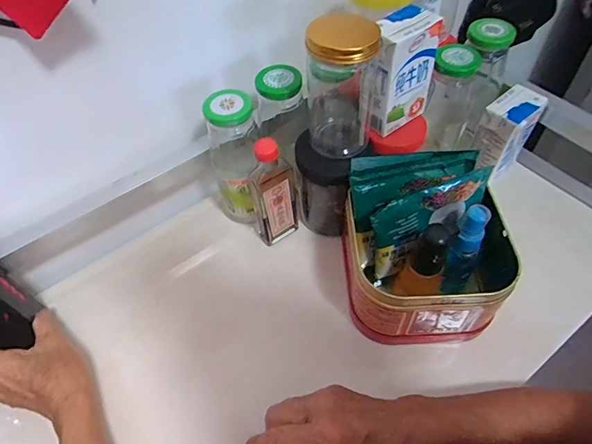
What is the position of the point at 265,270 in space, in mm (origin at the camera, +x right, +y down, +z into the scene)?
(-36, 57, 484)

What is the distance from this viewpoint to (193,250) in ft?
1.653

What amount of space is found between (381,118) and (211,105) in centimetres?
17.6

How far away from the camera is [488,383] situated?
0.395 metres

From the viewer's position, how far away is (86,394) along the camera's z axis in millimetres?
358

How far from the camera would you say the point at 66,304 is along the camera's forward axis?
47.2cm

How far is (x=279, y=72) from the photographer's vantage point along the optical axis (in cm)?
42.7

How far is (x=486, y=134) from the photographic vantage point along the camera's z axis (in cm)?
48.4

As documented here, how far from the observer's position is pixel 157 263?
49.8 centimetres

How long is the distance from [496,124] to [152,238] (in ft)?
1.446

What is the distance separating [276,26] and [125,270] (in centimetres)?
34.8

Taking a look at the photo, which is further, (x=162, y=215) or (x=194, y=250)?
(x=162, y=215)

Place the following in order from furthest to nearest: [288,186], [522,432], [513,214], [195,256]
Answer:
[513,214]
[195,256]
[288,186]
[522,432]

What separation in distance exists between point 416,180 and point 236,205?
0.214 meters

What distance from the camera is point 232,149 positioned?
19.16 inches

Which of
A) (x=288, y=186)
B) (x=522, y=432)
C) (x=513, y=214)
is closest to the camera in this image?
(x=522, y=432)

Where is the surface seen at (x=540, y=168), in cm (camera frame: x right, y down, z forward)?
(33.1, -7.3, 55.4)

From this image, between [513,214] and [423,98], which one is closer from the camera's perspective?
[423,98]

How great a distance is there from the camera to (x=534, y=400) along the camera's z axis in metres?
0.349

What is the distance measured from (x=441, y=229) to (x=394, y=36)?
18.0cm

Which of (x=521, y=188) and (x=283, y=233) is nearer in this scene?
(x=283, y=233)

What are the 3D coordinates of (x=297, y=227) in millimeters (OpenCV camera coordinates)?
(2, 6, 508)

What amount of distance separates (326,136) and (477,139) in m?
0.195
